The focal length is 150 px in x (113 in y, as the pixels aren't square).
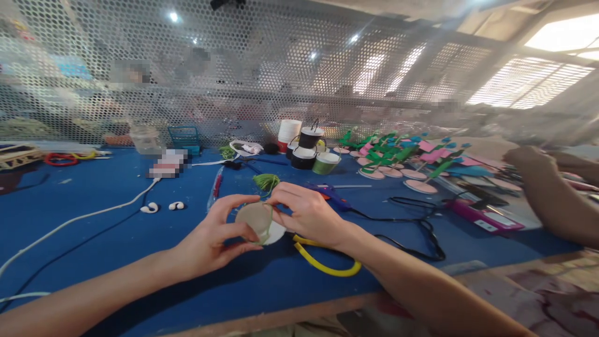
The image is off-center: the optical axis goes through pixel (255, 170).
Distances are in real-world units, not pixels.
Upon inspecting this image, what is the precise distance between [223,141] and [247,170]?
24.7 cm

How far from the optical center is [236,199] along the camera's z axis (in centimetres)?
19.6

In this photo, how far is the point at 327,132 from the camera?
1113 mm

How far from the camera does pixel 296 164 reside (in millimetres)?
491

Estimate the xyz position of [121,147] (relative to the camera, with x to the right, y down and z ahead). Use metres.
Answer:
(-0.484, -0.108, 0.543)

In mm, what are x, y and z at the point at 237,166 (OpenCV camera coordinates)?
(-56, -17, 473)

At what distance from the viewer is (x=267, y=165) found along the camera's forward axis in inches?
20.26

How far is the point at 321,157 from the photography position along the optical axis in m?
0.458

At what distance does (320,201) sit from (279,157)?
0.410 metres

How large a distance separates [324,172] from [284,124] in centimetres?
26.0

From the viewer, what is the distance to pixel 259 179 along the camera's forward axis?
0.388m

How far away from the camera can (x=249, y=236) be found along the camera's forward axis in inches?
7.19

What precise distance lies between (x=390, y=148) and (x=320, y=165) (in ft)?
0.646

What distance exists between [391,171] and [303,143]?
34.1cm

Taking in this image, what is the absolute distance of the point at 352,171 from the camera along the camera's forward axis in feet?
1.745

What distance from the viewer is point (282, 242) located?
0.845ft

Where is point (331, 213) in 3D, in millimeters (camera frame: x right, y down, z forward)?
(90, 68, 179)
